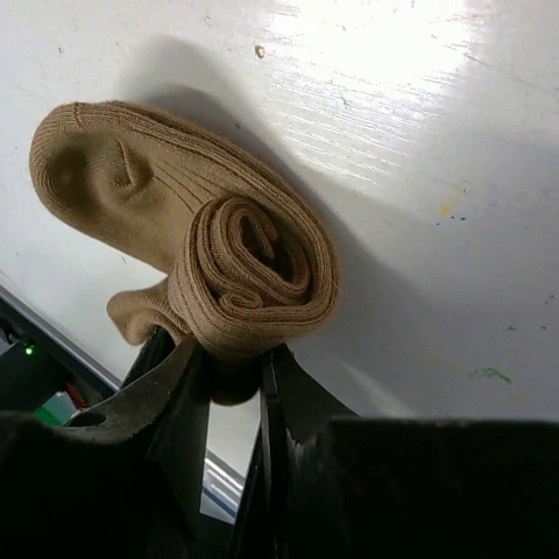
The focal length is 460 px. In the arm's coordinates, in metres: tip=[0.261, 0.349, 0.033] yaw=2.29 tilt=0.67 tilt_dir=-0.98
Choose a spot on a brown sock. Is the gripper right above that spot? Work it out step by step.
Brown sock: pixel (140, 179)
Going straight down, the gripper lands at: (278, 293)
Gap right in the image ~ -0.044 m
Gap up in the image ~ 0.037 m
Image right, in the arm's axes = (cos(yaw), sin(yaw)) = (cos(2.29), sin(2.29)) = (-0.659, 0.752)
Image up, in the arm's axes = (-sin(yaw), cos(yaw)) = (-0.752, -0.659)
Move = gap right * image right + gap up * image up = -0.044 * (-0.659, 0.752) + 0.037 * (-0.752, -0.659) = (0.001, -0.057) m
New position = tip + move = (0.261, 0.349) + (0.001, -0.057) = (0.262, 0.292) m
Distance to move = sqrt(0.001**2 + (-0.057)**2) = 0.057 m
Lined up (within 0.02 m)? 0.057 >= 0.02, so no
